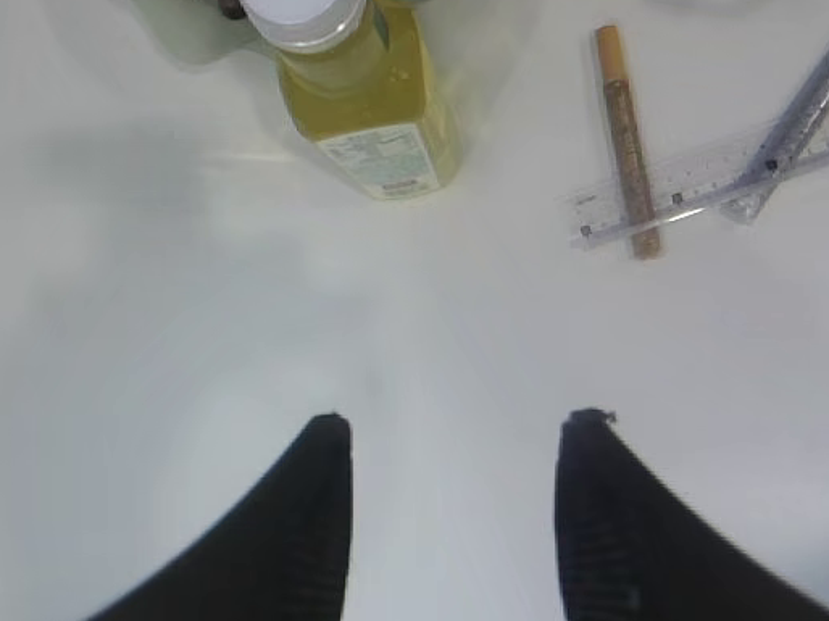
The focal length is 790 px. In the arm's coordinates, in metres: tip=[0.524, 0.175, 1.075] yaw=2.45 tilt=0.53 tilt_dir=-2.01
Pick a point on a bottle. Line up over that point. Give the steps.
Bottle: at (357, 75)
Spot straight below the gripper: (529, 403)
Gap right in the image ≈ -0.056 m
Gap up in the image ≈ 0.124 m
Image right, in the arm's axes = (cos(yaw), sin(yaw)) = (cos(2.45), sin(2.45)) = (-0.770, 0.638)
Image up, in the arm's axes = (-sin(yaw), cos(yaw)) = (-0.638, -0.770)
Move = gap right * image right + gap up * image up = -0.056 * (-0.770, 0.638) + 0.124 * (-0.638, -0.770) = (-0.036, -0.131) m
New position = tip + move = (0.524, 0.175) + (-0.036, -0.131) = (0.488, 0.044) m
Distance to move = sqrt((-0.036)^2 + (-0.131)^2) = 0.136 m
Lined up before the move (within 0.02 m)? 0.136 >= 0.02, so no
